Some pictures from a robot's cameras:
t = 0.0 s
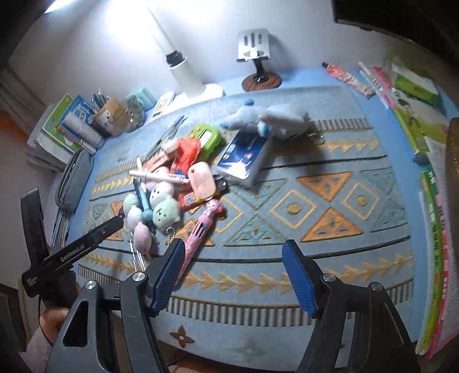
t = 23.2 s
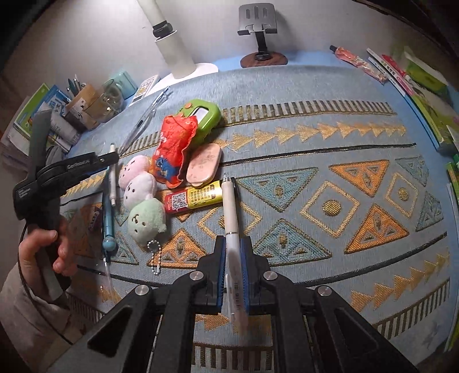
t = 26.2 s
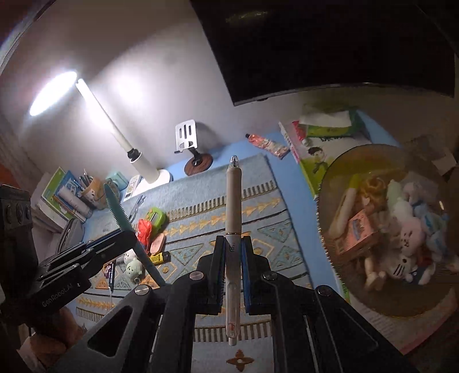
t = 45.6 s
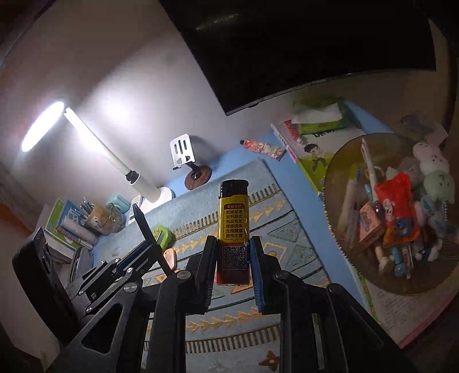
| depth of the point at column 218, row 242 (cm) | 11.4 |
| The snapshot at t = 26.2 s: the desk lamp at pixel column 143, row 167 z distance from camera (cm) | 47.5 |
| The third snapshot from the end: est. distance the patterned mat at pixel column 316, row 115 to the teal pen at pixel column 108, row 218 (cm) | 30.5 |
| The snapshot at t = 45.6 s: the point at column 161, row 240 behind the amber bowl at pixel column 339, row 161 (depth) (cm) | 17.3 |
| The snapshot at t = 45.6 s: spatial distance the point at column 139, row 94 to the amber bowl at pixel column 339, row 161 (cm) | 46.3 |
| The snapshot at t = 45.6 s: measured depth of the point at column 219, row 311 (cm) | 27.6 |
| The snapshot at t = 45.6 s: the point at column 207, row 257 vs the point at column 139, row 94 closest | point at column 207, row 257 |
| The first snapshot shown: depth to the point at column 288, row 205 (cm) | 22.2 |
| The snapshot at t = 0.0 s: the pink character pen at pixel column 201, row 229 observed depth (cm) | 23.0 |
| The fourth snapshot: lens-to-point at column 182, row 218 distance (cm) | 43.9 |
